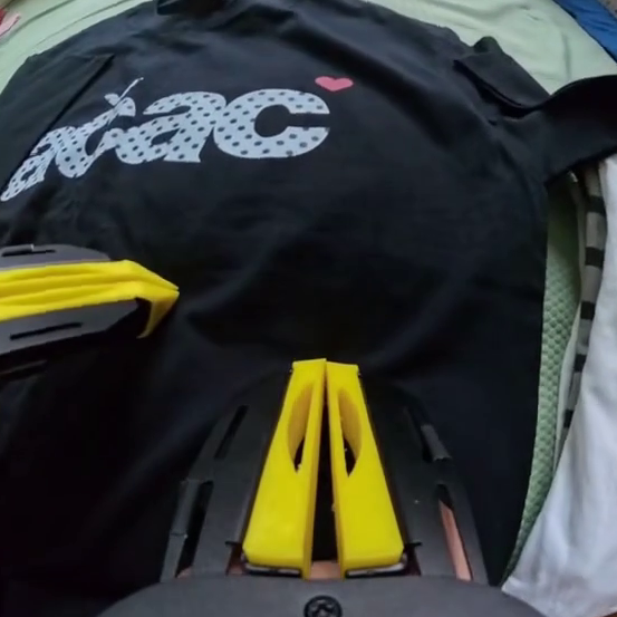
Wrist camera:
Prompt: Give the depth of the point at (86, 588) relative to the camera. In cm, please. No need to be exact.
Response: About 13 centimetres

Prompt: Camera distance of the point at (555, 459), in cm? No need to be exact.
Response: About 15 centimetres

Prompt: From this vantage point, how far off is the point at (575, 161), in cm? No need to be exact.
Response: About 16 centimetres

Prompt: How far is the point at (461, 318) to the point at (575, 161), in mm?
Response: About 149 millimetres

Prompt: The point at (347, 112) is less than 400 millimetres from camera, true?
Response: Yes

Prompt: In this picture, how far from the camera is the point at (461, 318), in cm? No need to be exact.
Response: About 17 centimetres

